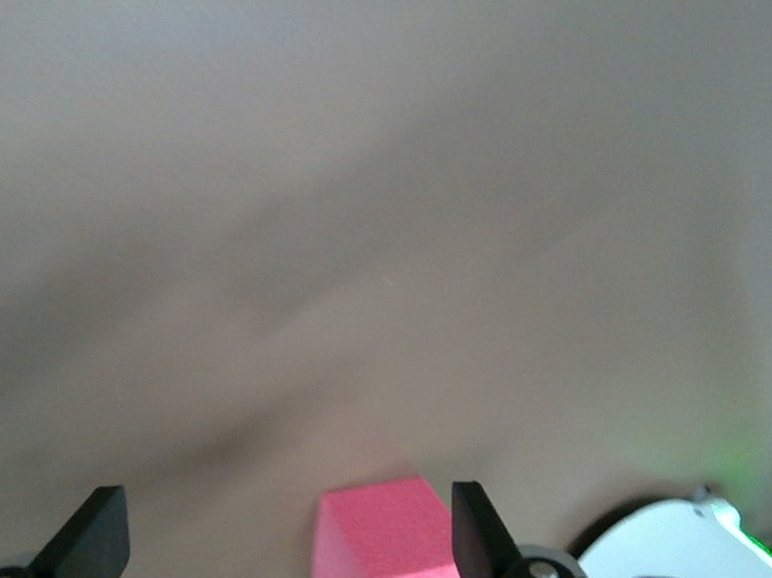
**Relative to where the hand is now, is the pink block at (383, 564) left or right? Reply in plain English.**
From the hand's current position, the pink block at (383, 564) is to the right.

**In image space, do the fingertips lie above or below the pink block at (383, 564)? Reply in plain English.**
The fingertips appear above the pink block at (383, 564) in the picture.

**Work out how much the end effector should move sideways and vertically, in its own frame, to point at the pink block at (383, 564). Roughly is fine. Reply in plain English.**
Aligning the claw with the pink block at (383, 564) in the gripper frame takes 1 in to the right and 3 in down.

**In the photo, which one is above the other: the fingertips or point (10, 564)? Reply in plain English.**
In the photo, the fingertips are above point (10, 564).

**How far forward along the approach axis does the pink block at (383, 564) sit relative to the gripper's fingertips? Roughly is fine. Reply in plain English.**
Along where the gripper points, the separation between its tips and the pink block at (383, 564) is 3 in.

